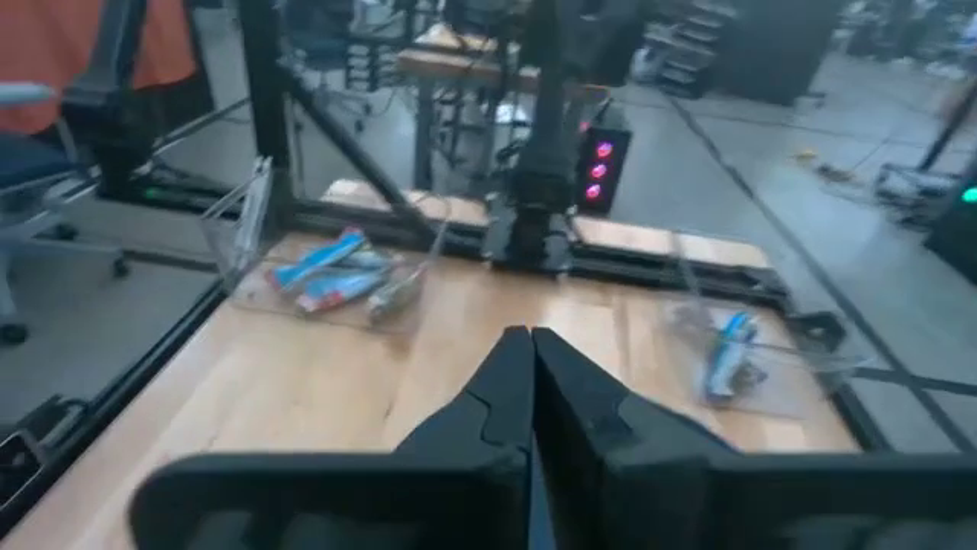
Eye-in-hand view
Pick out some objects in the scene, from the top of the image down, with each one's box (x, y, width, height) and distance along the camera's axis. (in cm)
orange cloth: [0, 0, 195, 133]; 203.4 cm
office chair: [0, 82, 128, 262]; 175.1 cm
black computer tower: [574, 107, 58, 107]; 267.6 cm
clear plastic bin: [202, 160, 235, 173]; 63.8 cm
black computer tower: [925, 160, 52, 124]; 285.9 cm
wooden workbench: [0, 218, 856, 332]; 48.9 cm
clear plastic bin: [669, 234, 204, 185]; 52.9 cm

